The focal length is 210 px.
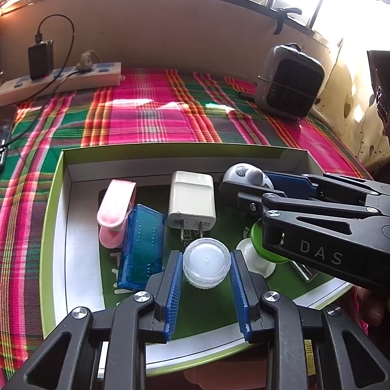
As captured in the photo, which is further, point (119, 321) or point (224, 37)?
point (224, 37)

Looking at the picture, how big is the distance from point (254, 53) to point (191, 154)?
1.465 feet

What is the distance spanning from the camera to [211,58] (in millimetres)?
433

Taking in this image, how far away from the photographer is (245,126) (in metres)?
0.29

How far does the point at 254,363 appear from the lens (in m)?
0.08

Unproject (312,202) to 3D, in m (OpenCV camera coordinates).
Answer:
(0.064, 0.004, 0.101)

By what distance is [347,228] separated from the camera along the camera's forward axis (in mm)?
74

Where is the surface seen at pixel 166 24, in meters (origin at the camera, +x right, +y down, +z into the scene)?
(-0.068, -0.383, 0.352)

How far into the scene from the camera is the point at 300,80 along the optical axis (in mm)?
292

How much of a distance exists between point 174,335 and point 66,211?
11.4 centimetres

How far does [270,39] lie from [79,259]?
593mm

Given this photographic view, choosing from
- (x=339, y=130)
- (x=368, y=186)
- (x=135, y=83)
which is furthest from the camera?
(x=339, y=130)

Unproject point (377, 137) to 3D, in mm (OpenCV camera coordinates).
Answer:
(530, -178, 420)

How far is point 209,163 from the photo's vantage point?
186 mm

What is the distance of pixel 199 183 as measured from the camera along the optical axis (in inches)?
6.21

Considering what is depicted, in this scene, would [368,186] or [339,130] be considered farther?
[339,130]

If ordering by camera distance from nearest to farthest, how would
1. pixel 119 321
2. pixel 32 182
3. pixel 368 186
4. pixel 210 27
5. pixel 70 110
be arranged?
pixel 119 321, pixel 368 186, pixel 32 182, pixel 70 110, pixel 210 27

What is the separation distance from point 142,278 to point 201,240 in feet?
0.14

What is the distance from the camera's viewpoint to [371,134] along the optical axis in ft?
1.39

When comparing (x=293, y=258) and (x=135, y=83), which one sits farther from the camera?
(x=135, y=83)

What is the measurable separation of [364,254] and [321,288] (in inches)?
4.22

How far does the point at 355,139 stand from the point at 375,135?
77 millimetres

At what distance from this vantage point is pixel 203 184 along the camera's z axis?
0.16m
